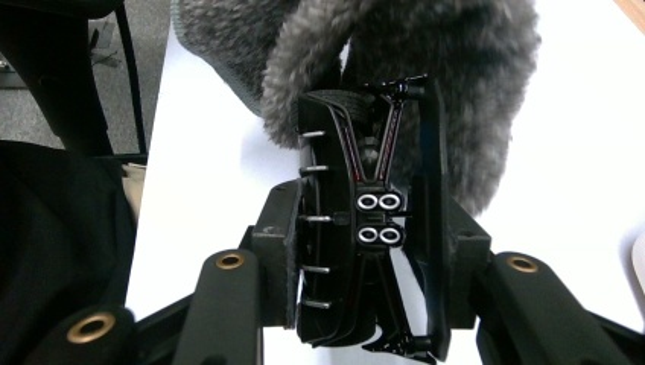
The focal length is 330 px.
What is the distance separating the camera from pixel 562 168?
263 mm

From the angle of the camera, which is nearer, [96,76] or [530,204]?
[530,204]

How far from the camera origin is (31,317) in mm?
205

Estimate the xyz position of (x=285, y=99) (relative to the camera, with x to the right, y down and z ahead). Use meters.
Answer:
(-0.014, -0.032, 0.129)

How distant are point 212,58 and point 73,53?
0.29 metres

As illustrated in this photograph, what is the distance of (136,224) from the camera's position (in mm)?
289

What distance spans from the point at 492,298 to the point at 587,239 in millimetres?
233

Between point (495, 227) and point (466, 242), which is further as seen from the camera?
point (495, 227)

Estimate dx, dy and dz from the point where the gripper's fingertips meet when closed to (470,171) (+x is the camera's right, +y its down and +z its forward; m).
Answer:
(0.047, -0.011, 0.011)

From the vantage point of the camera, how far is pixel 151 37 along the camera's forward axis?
1.24 m

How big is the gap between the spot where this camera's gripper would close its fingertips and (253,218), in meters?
0.12

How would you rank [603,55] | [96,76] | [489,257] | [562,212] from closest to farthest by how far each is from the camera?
[489,257], [562,212], [603,55], [96,76]

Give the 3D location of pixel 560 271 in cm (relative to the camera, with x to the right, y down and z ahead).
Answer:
(15.9, 5.9, 21.8)

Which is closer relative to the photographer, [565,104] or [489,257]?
[489,257]

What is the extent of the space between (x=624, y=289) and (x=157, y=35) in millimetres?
1466

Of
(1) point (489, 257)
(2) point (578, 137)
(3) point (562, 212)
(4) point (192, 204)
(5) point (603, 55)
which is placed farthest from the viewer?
(5) point (603, 55)

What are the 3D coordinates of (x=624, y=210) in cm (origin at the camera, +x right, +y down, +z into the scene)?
(22.9, 2.1, 24.8)

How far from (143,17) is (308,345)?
1.50 metres

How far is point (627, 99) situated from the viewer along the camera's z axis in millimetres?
313

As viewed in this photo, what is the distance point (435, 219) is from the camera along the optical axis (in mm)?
72

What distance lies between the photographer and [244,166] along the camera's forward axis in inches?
9.10

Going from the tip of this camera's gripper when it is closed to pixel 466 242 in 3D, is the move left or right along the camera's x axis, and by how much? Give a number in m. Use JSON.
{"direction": "right", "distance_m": 0.020}

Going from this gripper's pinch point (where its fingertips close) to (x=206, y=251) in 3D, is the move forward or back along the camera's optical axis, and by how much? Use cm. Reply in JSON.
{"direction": "forward", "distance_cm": 8.7}

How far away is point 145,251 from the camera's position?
19.5 centimetres

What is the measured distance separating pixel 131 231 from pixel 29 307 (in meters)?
0.09

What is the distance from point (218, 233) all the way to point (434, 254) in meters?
0.16

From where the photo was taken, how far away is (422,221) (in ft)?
0.26
